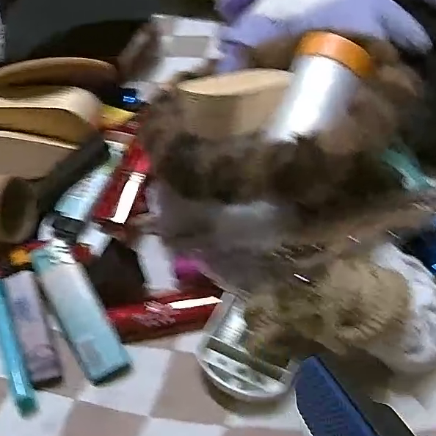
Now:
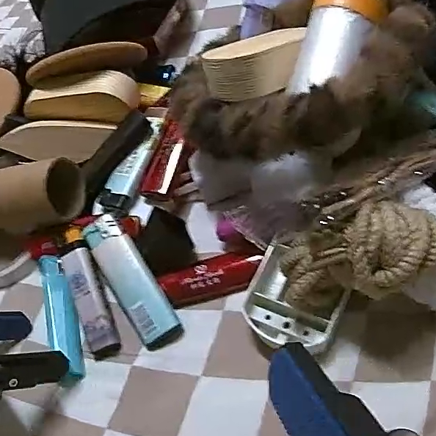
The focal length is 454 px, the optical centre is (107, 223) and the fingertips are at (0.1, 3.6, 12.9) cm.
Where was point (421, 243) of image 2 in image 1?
[391, 303]
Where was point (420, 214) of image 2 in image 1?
[392, 275]
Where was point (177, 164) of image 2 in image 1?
[136, 194]
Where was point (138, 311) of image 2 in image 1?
[86, 345]
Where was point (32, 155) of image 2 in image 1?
out of view
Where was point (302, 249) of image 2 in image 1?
[268, 298]
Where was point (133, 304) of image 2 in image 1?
[80, 337]
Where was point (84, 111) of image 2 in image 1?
[41, 125]
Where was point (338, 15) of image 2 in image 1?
[326, 65]
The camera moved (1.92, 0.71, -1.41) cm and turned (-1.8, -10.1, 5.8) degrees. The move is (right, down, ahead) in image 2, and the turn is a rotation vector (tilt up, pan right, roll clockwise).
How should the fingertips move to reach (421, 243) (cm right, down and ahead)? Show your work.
Match in image 1: (391, 303)
Lens distortion: large, but it has little effect on this depth
Corrected for the turn = (391, 303) rotated by (1.8, 10.1, -5.8) degrees = (523, 261)
Parallax in x = 523 - 421 = 102 px
Pixels from centre = 523 - 107 = 416 px
Depth = (focal length * move right - pixels from centre * move ahead) / parallax = (454 * 1.92 - 416 * (-1.41)) / 102 = (871.68 - (-586.56)) / 102 = 1458.24 / 102 = 14.3 cm
Right of the camera ≈ 12.0 cm
Down from the camera ≈ 0.7 cm
Offset = (right, down, depth) - fingertips = (12.0, 0.7, 14.3) - (0.1, 3.6, 12.9) = (11.9, -2.9, 1.4) cm
Between the fingers? no
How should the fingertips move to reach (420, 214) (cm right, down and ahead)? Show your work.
Match in image 1: (392, 275)
Lens distortion: large, but it has little effect on this depth
Corrected for the turn = (392, 275) rotated by (1.8, 10.1, -5.8) degrees = (522, 229)
Parallax in x = 522 - 420 = 102 px
Pixels from centre = 522 - 107 = 415 px
Depth = (focal length * move right - pixels from centre * move ahead) / parallax = (454 * 1.92 - 415 * (-1.41)) / 102 = (871.68 - (-585.15)) / 102 = 1456.83 / 102 = 14.3 cm
Right of the camera ≈ 11.9 cm
Down from the camera ≈ -0.3 cm
Offset = (right, down, depth) - fingertips = (11.9, -0.3, 14.3) - (0.1, 3.6, 12.9) = (11.8, -3.9, 1.4) cm
Between the fingers? no
